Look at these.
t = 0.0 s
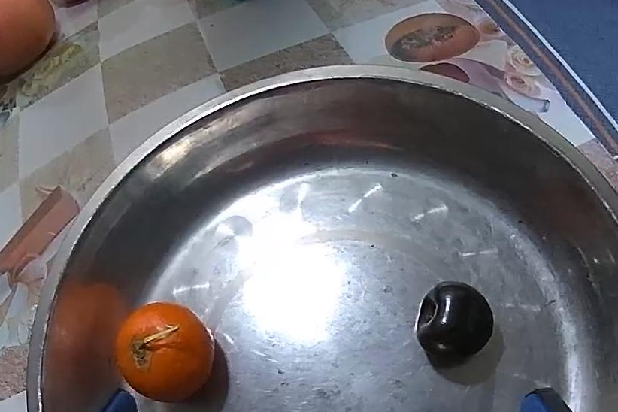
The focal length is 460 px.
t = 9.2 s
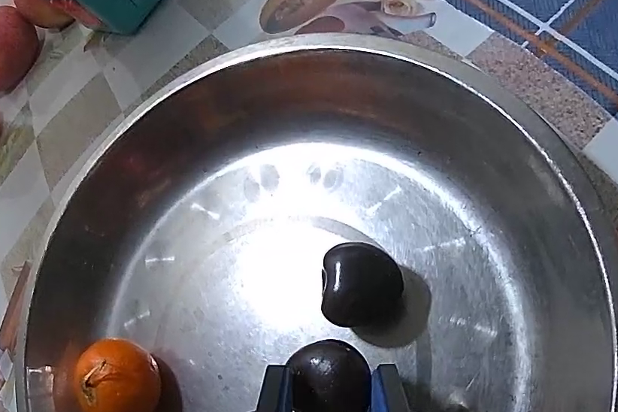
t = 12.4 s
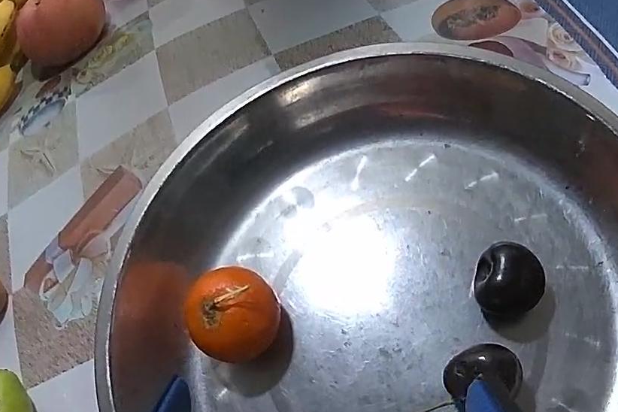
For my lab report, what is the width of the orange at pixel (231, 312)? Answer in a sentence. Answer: My estimate is 3.7 cm.
